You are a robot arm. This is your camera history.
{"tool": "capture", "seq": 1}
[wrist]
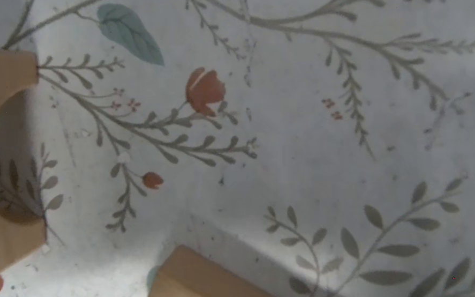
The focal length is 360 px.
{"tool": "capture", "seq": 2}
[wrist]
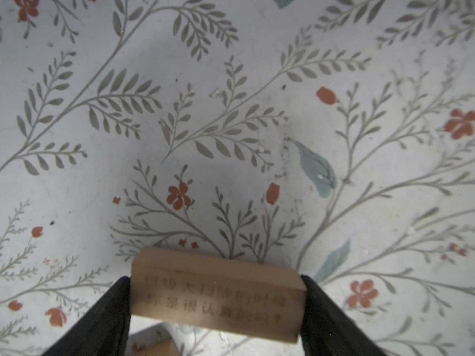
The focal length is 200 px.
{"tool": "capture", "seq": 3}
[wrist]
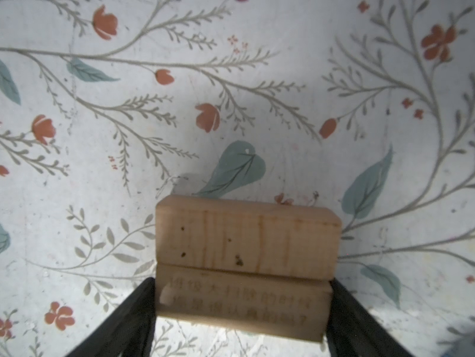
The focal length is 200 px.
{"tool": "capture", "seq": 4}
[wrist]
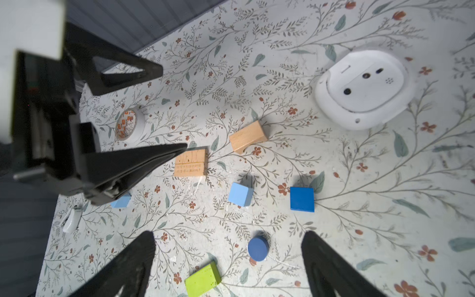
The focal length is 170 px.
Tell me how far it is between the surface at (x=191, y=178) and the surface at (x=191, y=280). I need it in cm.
roughly 16.5 centimeters
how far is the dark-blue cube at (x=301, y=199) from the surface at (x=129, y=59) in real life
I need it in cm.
Close to 25.2 centimeters.
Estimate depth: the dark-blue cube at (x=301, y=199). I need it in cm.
It's about 22.7 centimeters away.
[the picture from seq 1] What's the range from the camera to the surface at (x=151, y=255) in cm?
Close to 11.7 centimeters.
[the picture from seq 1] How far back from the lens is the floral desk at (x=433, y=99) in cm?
About 8.4 centimeters.
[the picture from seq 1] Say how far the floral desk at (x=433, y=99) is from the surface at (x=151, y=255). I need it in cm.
They're about 9.2 centimeters apart.
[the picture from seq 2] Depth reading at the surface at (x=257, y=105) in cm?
The camera is 9.8 centimeters from the surface at (x=257, y=105).
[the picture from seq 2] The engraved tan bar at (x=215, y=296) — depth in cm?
I'd estimate 8.4 centimeters.
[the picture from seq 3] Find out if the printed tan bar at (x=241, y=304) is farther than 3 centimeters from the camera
yes
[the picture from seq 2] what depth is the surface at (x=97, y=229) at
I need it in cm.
About 9.9 centimeters from the camera.
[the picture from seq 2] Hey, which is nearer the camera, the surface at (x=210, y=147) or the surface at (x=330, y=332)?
The surface at (x=330, y=332) is closest.
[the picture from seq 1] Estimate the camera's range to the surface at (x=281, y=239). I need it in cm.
Roughly 10.4 centimeters from the viewpoint.
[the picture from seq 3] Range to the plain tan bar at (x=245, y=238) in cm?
Somewhere near 8.1 centimeters.
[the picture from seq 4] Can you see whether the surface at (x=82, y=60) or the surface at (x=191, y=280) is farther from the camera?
It would be the surface at (x=191, y=280).
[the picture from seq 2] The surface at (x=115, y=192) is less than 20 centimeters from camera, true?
yes
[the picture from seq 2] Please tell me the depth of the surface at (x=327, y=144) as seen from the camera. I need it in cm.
Looks like 10.3 centimeters.
